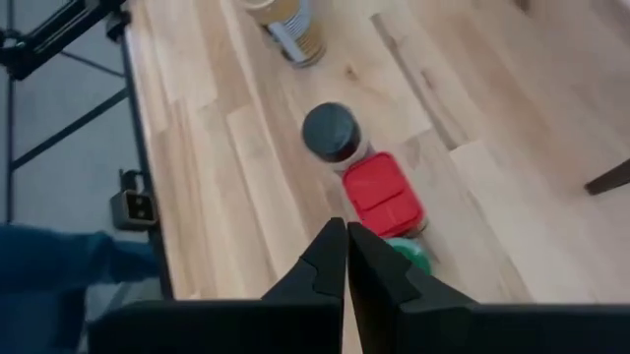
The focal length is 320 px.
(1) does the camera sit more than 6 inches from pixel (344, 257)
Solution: No
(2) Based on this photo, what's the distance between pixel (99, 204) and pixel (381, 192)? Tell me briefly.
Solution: About 74 inches, straight-line.
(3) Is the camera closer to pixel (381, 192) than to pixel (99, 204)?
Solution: Yes
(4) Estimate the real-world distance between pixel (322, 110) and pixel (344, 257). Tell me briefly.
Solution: Best guess: 8 inches.
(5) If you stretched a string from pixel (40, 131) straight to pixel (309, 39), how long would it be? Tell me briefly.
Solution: They're about 98 inches apart.
